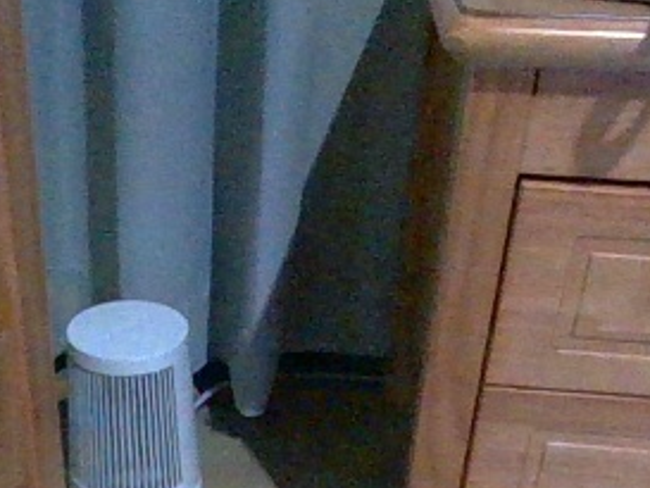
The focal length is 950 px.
spatial distance the small white fan at (132, 417) to pixel (536, 13) - 479 mm
proximity winner pixel (127, 401) vs pixel (5, 48) - Pixel (5, 48)
farther item, pixel (536, 13) vs pixel (65, 36) - Pixel (65, 36)
the small white fan at (132, 417) z-depth - 823 mm
viewer distance to pixel (613, 144) - 577 mm
distance from camera to pixel (122, 182) - 906 mm
pixel (5, 48) to pixel (613, 144) straight line - 341 mm
